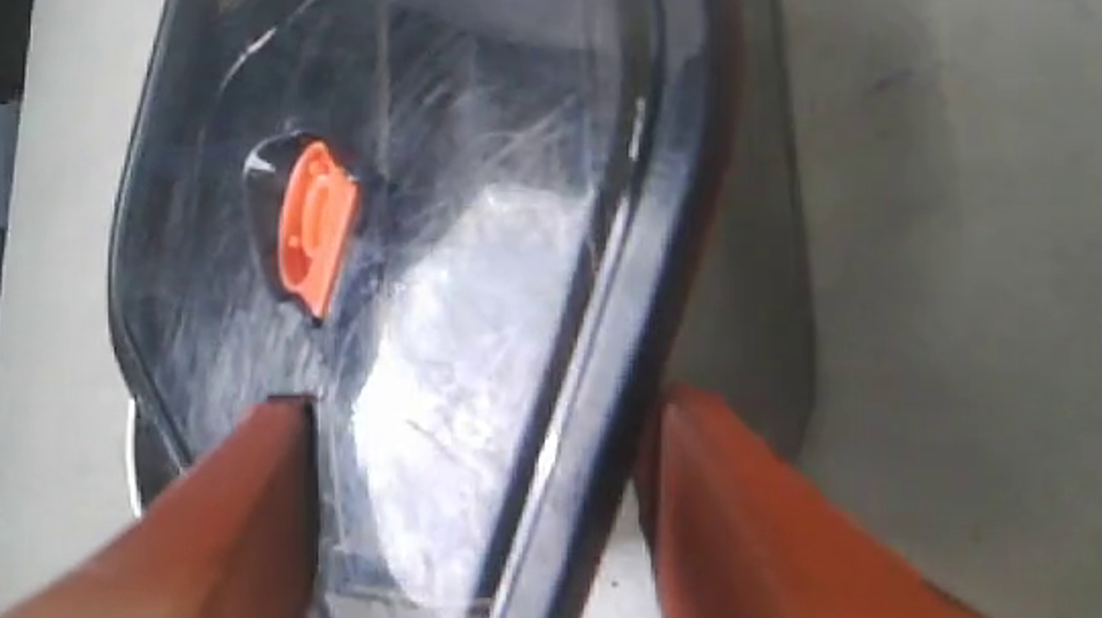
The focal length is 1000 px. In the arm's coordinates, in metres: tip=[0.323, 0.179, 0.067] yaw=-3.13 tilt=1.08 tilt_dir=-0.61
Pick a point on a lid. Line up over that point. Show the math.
Lid: at (417, 188)
Going straight down, the gripper lands at: (548, 459)
Error right in the picture ≈ -0.035 m
Error up in the picture ≈ 0.039 m
Picture right, in the arm's axes = (cos(yaw), sin(yaw)) = (cos(-3.13), sin(-3.13)) = (-1.000, -0.012)
Picture up, in the arm's axes = (-sin(yaw), cos(yaw)) = (0.012, -1.000)
Move = error right * picture right + error up * picture up = -0.035 * (-1.000, -0.012) + 0.039 * (0.012, -1.000) = (0.035, -0.039) m
Target = tip + move = (0.323, 0.179) + (0.035, -0.039) = (0.358, 0.140) m
Length of the move = sqrt(0.035^2 + (-0.039)^2) = 0.052 m
Lined up before moving (within 0.02 m)? 0.052 >= 0.02, so no
